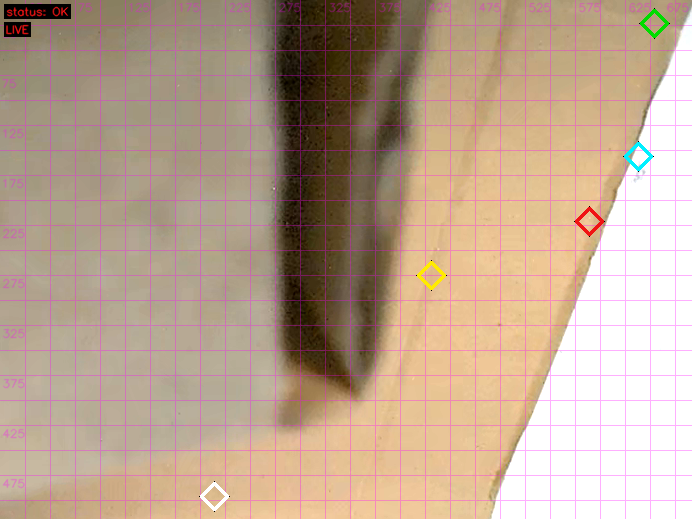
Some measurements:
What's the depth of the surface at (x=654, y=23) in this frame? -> 226 millimeters
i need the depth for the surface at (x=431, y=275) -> 231 millimeters
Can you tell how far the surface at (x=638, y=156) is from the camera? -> 247 millimeters
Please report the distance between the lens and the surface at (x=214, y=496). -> 234 millimeters
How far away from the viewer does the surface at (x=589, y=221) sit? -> 246 millimeters
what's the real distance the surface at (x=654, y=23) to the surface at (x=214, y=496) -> 186 millimeters
